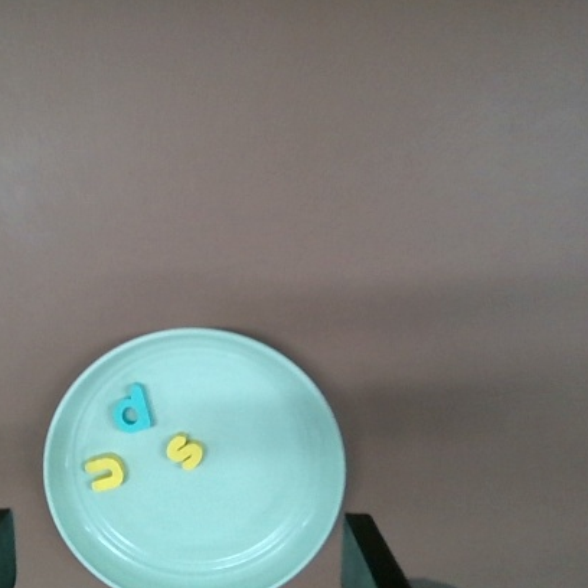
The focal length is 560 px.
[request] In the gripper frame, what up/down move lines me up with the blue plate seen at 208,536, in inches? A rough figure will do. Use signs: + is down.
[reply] 5
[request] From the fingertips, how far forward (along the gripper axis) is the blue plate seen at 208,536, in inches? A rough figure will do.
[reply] 9
